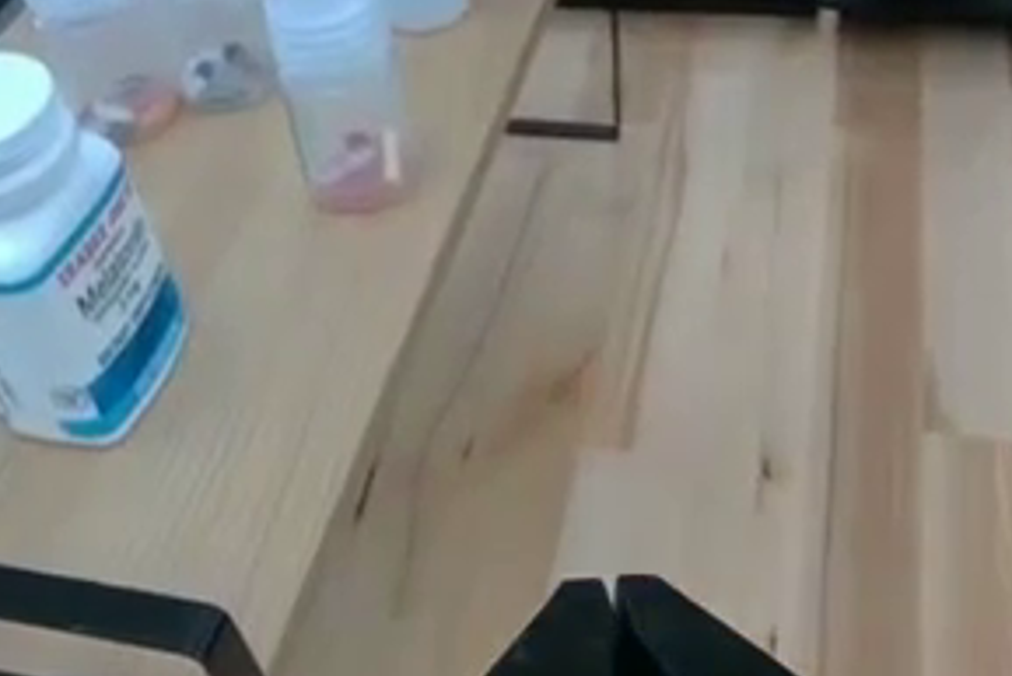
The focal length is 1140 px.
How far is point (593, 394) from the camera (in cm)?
47.5
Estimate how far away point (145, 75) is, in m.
0.351
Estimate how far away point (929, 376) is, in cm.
46.4
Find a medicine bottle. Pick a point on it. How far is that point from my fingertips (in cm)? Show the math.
Where the fingertips would meet: at (606, 631), depth ≈ 11.0 cm
Medicine bottle: at (323, 5), depth ≈ 29.5 cm
Ahead = object depth − fingertip depth = 29.5 − 11.0 = 18.5 cm
Right of the fingertips ≈ -5.6 cm
Down from the fingertips ≈ -13.1 cm
Distance = √(ahead² + right² + down²) = √(18.5² + (-5.6)² + (-13.1)²) = 23.3 cm
